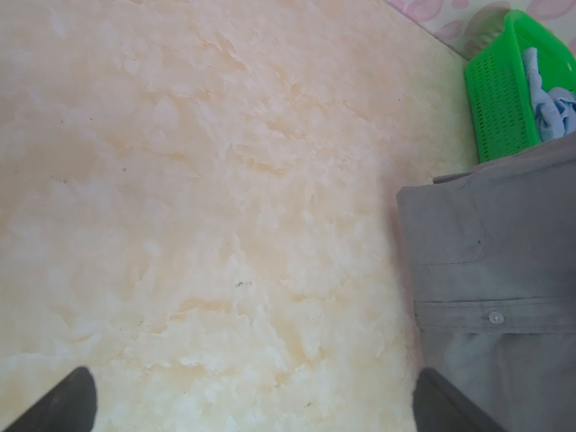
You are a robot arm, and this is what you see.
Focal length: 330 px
1. Work out how far the grey shirt at pixel x=528, y=263 is from the camera's viewpoint.
34.0 centimeters
2. What's the depth to the surface at x=268, y=334?
31.8 centimeters
3. closer to camera: the surface at x=291, y=344 or the surface at x=532, y=78?
the surface at x=291, y=344
4. So how far is the green plastic basket at pixel x=497, y=113 from the grey shirt at pixel x=528, y=263?
32.5 centimeters
5. In the actual world, the surface at x=82, y=351 is how far from the surface at x=465, y=153?
61.2 centimeters
